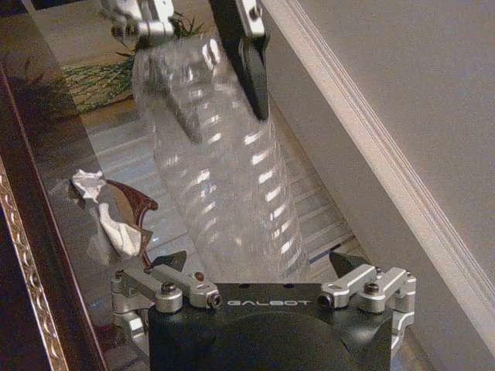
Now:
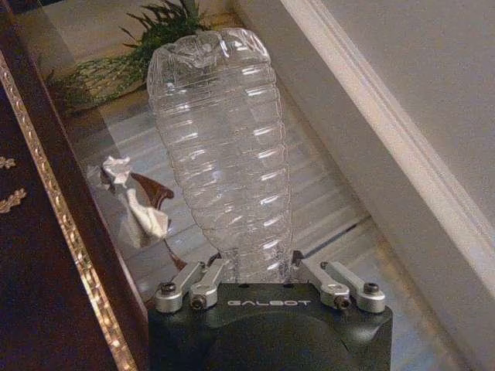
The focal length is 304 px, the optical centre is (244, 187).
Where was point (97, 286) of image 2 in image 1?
[46, 313]
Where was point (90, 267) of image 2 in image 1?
[41, 291]
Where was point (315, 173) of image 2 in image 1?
[302, 191]
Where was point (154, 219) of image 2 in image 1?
[126, 235]
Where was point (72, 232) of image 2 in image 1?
[25, 252]
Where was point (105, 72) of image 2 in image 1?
[95, 79]
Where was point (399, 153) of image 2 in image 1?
[384, 175]
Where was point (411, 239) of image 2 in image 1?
[394, 262]
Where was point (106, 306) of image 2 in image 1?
[53, 336]
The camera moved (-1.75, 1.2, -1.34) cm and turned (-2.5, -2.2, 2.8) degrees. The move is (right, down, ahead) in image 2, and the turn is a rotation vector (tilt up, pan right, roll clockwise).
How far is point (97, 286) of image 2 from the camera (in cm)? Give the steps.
Match in image 1: (46, 313)
Lens distortion: small
Without the rotation = (46, 313) rotated by (2.5, 2.2, -2.8) degrees = (71, 304)
Disparity in x = 71 - 97 = -26 px
Pixels from centre = 71 - 244 = -173 px
Depth = (focal length * move right - pixels from centre * move ahead) / disparity = (304 * (-1.75) - (-173) * (-1.34)) / (-26) = (-532 - 231.82) / (-26) = -763.82 / (-26) = 29.4 cm
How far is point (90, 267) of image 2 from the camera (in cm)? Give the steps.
Match in image 1: (41, 291)
Lens distortion: small
Without the rotation = (41, 291) rotated by (2.5, 2.2, -2.8) degrees = (65, 283)
Disparity in x = 65 - 90 = -25 px
Pixels from centre = 65 - 244 = -179 px
Depth = (focal length * move right - pixels from centre * move ahead) / disparity = (304 * (-1.75) - (-179) * (-1.34)) / (-25) = (-532 - 239.86) / (-25) = -771.86 / (-25) = 30.9 cm
